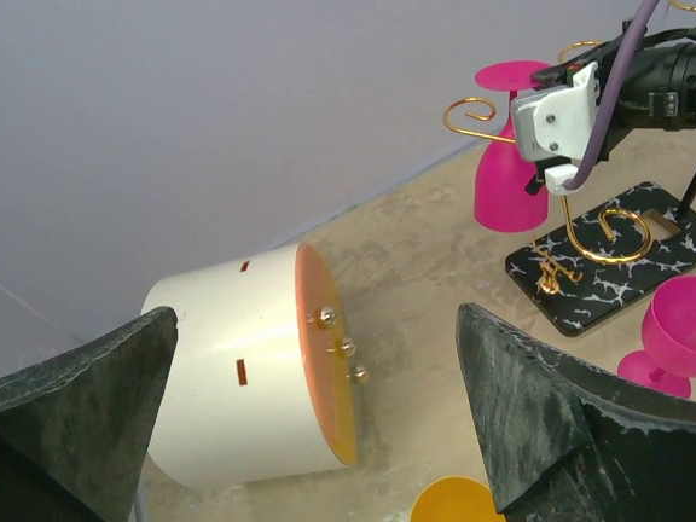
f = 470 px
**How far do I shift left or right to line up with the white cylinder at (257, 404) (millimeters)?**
Best guess: 62 mm left.

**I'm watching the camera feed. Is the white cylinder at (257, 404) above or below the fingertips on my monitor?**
The white cylinder at (257, 404) appears below the fingertips in the image.

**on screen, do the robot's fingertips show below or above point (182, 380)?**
In the photo, the robot's fingertips are above point (182, 380).

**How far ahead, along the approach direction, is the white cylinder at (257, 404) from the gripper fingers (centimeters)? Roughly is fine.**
Approximately 8 cm.

